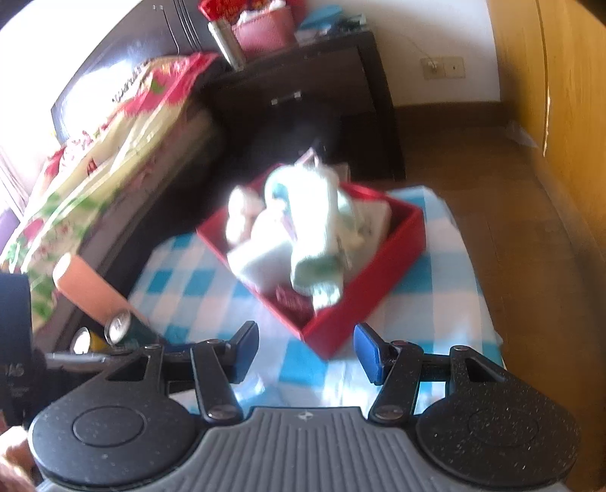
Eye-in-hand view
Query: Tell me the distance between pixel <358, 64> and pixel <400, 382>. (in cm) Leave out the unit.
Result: 72.5
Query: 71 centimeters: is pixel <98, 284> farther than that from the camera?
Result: No
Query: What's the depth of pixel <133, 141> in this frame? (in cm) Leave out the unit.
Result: 60.5
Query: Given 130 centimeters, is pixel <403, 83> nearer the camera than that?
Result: Yes
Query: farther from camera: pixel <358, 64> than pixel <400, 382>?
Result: Yes
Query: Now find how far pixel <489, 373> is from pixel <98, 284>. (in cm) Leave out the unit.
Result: 43.6
